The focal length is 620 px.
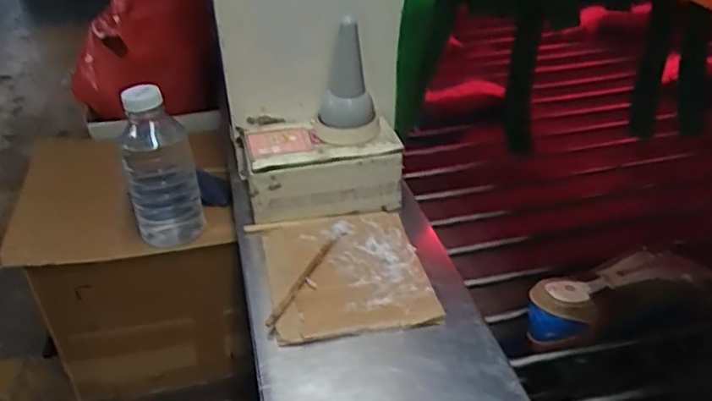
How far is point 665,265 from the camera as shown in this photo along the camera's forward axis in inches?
27.69

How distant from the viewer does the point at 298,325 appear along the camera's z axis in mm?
639

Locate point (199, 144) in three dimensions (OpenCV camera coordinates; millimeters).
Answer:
(-289, -104, 1152)

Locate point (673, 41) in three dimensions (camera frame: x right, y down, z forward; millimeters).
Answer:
(474, -238, 929)

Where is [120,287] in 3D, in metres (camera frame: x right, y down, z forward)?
(-0.345, 0.127, 0.911)

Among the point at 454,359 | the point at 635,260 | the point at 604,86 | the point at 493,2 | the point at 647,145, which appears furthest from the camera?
the point at 604,86

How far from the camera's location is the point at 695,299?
0.681m

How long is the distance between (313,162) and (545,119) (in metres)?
0.559

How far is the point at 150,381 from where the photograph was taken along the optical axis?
103.6 centimetres

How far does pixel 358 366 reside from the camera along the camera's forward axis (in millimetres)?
599

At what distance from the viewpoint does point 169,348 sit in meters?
1.004

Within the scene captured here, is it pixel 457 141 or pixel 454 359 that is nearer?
pixel 454 359

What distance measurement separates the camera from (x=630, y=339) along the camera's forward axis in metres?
0.687

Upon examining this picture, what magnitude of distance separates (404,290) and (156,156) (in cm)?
37.4

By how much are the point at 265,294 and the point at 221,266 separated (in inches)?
10.44

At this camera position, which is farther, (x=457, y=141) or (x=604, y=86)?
(x=604, y=86)

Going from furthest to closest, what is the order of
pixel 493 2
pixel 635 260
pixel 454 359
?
pixel 493 2 > pixel 635 260 > pixel 454 359

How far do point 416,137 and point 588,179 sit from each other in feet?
0.942

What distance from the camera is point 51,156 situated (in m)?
1.159

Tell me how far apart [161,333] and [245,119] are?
386mm

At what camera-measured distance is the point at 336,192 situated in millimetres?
786

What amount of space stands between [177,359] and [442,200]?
0.504 meters

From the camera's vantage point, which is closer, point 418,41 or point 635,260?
point 635,260
